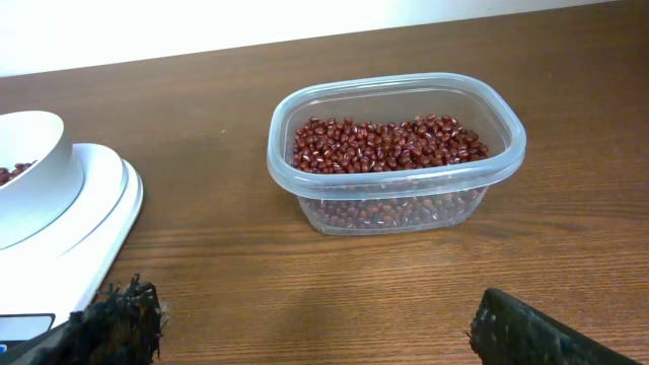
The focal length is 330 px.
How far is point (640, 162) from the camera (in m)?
0.27
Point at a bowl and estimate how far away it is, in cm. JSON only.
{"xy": [39, 194], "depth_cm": 21.5}
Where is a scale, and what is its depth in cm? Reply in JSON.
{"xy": [55, 265], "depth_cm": 22.6}
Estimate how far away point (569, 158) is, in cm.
28.1
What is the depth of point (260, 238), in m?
0.26
